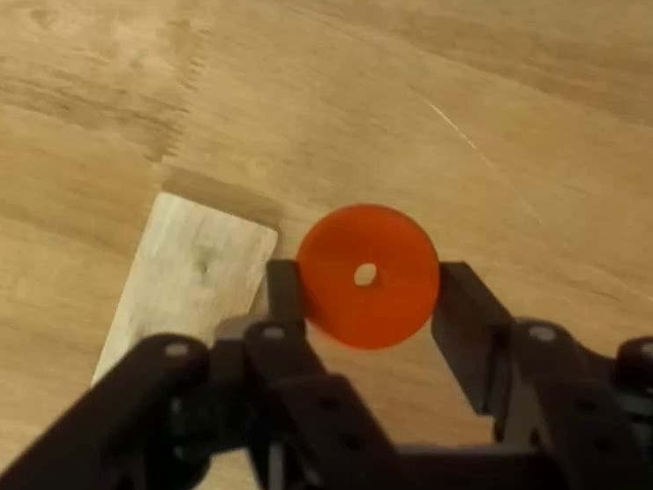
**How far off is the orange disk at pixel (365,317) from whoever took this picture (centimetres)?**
16.8 centimetres

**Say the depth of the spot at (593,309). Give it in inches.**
12.5 inches

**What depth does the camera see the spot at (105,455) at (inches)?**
3.5 inches

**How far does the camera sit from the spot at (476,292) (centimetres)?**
15.1 centimetres

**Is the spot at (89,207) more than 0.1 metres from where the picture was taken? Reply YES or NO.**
YES

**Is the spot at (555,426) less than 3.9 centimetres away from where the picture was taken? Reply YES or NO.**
NO

